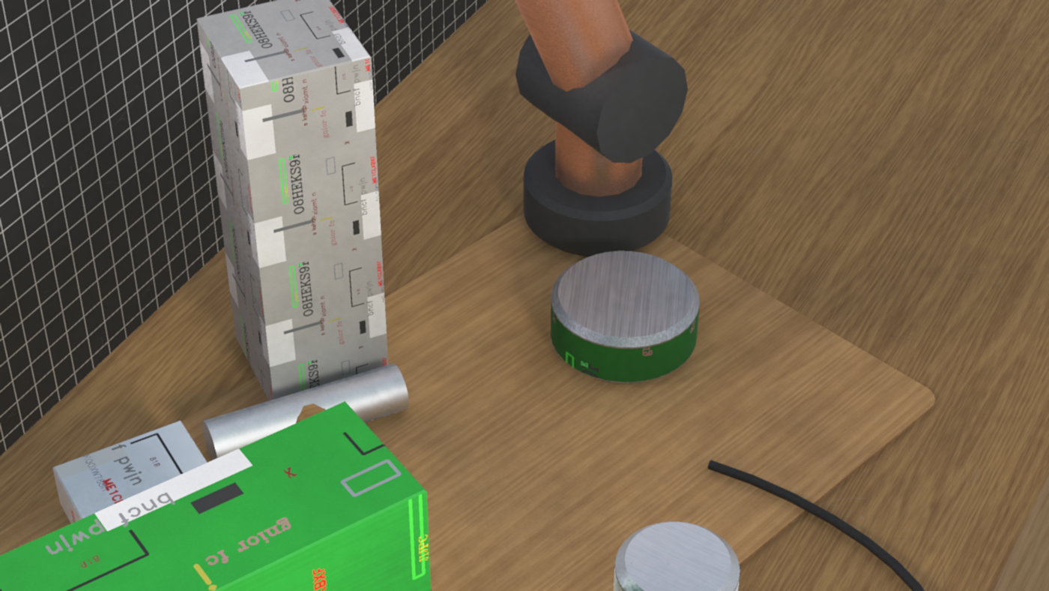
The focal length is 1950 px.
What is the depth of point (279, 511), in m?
0.717
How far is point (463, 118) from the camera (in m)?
1.311
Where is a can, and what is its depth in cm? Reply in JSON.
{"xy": [624, 317], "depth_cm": 109.6}
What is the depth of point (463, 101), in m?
1.326
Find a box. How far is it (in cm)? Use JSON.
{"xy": [297, 190], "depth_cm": 99.9}
